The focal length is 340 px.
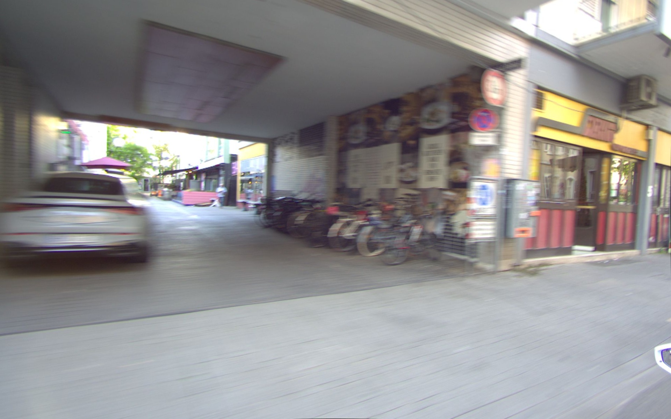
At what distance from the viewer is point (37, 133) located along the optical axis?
32.0 ft

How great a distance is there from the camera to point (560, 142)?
7869 mm

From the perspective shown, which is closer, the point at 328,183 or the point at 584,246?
the point at 584,246

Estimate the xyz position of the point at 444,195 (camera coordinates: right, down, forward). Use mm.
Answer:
(2438, -364, 7875)

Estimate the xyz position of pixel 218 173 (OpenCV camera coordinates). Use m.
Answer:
(-10.28, -3.22, 29.64)

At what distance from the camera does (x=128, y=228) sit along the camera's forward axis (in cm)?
489

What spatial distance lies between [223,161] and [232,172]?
1.61m

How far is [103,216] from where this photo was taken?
15.6 ft

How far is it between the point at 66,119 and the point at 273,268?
47.7 ft

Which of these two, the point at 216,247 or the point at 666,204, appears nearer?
the point at 216,247

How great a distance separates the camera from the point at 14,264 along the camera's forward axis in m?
4.86

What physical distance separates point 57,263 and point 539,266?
27.3 feet

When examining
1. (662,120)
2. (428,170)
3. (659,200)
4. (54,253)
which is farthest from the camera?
(659,200)

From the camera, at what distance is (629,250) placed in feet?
32.3

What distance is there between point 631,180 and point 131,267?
12.6 metres

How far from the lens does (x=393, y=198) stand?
9.44m

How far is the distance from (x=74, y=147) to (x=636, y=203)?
23278mm

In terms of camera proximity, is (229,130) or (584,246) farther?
(229,130)

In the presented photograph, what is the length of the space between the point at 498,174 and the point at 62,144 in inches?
629

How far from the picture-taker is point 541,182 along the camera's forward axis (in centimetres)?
802

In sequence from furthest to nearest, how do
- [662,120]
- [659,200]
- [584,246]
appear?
[659,200], [662,120], [584,246]

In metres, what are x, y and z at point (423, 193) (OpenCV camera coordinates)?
(2.10, -0.44, 8.50)

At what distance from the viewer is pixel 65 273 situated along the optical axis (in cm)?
474
